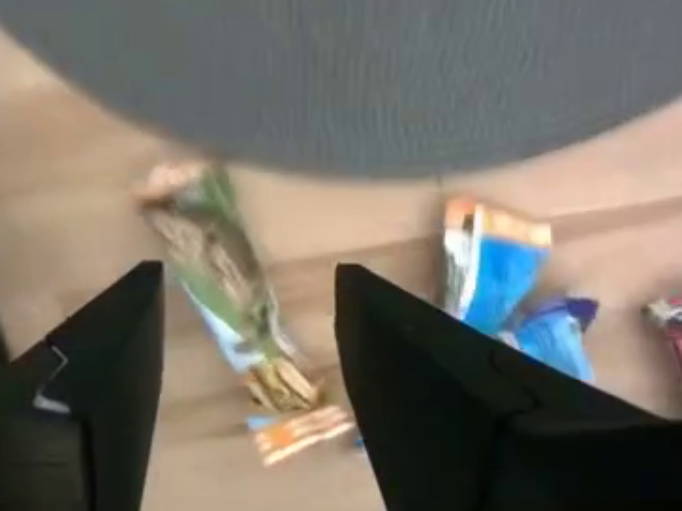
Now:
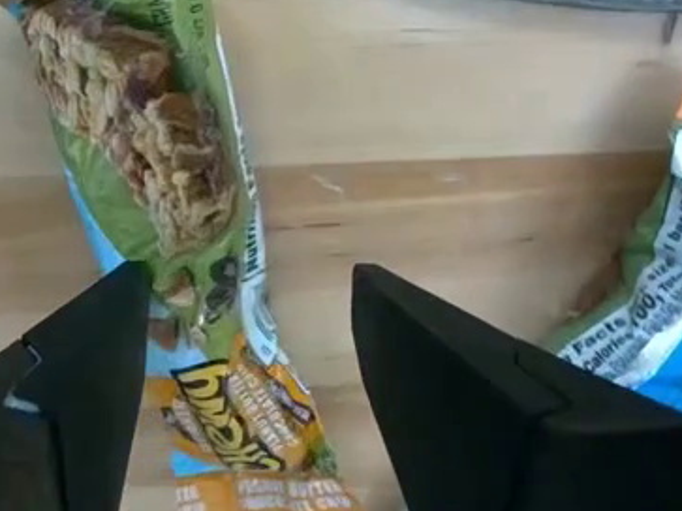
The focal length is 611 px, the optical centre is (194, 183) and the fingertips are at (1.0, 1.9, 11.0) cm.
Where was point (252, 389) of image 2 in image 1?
[288, 369]
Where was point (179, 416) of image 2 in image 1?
[252, 389]
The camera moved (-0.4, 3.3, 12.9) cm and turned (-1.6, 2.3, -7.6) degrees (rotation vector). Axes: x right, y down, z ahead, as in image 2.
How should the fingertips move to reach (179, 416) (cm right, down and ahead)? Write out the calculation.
Same point in image 1: (252, 389)
Lens distortion: too large to triangulate
Estimated depth ≈ 12.7 cm
Right of the camera = (x - centre x) · depth / focal length = (179 - 194) · 12.7 / 611 = -0.3 cm
Down from the camera = (y - centre y) · depth / focal length = (416 - 183) · 12.7 / 611 = 4.8 cm
From the fingertips = (right, down, depth) - fingertips = (-0.3, 4.8, 12.7) - (1.0, 1.9, 11.0) = (-1.3, 2.9, 1.7) cm
Is that point where the fingertips would close? no
